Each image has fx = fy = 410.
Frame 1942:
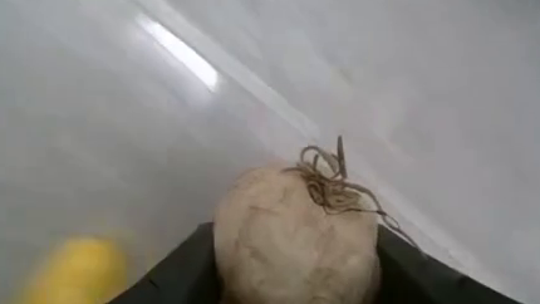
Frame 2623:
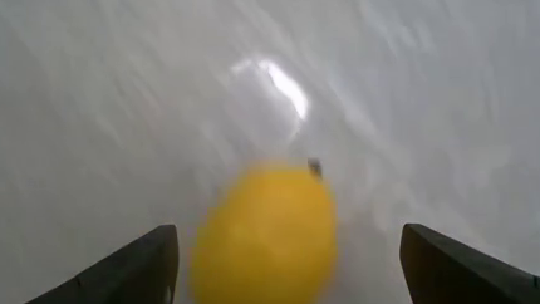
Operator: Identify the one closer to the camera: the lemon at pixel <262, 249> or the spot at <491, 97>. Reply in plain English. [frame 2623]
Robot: Comparing how far the lemon at pixel <262, 249> and the spot at <491, 97> are from the camera, the nearer is the lemon at pixel <262, 249>.
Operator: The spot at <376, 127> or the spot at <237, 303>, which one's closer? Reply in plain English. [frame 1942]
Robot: In the comparison between the spot at <237, 303> and the spot at <376, 127>, the closer to the camera is the spot at <237, 303>.
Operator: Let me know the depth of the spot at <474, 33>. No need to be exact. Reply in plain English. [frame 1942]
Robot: From where the picture was taken, the spot at <474, 33> is about 0.17 m away.
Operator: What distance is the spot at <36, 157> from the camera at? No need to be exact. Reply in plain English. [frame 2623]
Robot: The depth of the spot at <36, 157> is 0.19 m.
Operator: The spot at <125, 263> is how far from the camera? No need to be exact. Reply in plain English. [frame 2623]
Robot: Relative to the camera, the spot at <125, 263> sits at a depth of 0.08 m.
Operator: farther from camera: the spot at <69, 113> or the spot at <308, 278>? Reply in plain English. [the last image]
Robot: Of the spot at <69, 113> and the spot at <308, 278>, the one sitting further away is the spot at <69, 113>.
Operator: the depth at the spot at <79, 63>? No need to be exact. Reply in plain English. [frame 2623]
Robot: The spot at <79, 63> appears at a camera distance of 0.20 m.
